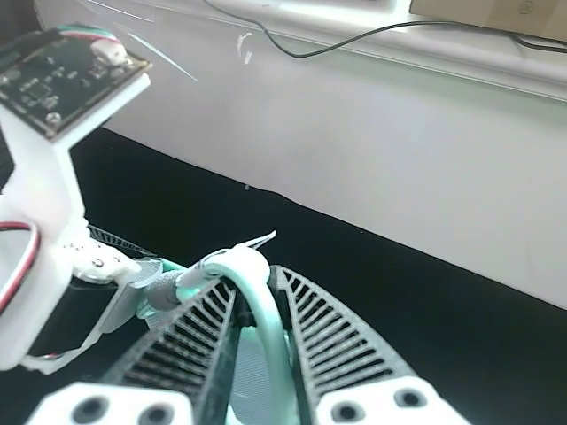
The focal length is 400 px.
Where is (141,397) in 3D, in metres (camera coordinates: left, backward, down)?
(0.028, -0.074, 0.034)

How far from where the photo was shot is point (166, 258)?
1.683 feet

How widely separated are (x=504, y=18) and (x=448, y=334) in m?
0.311

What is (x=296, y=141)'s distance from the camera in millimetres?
513

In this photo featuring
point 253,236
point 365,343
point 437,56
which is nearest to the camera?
point 365,343

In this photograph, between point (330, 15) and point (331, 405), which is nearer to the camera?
point (331, 405)

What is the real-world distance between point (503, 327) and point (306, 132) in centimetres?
31.6

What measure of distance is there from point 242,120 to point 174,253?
7.80 inches

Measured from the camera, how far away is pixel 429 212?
47.5 centimetres

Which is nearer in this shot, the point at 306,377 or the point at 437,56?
the point at 306,377

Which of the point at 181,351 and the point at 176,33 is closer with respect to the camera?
the point at 181,351

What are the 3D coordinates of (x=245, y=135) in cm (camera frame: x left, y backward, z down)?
(6.6, -55.4, -10.7)

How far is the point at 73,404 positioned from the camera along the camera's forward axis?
0.073m

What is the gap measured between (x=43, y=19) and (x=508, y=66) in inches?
26.50

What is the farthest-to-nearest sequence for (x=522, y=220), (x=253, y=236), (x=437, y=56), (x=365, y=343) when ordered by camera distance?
1. (x=253, y=236)
2. (x=522, y=220)
3. (x=437, y=56)
4. (x=365, y=343)

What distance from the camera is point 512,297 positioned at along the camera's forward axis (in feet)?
1.531

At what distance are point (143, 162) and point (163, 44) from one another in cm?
20.5

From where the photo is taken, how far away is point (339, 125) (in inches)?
18.22

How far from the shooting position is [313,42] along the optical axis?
38.3 cm

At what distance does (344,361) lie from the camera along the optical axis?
9.0 cm

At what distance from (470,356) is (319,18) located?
0.370 meters

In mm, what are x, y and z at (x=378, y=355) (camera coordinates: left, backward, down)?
(-19, -91, 32)

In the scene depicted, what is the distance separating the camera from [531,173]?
0.385 metres
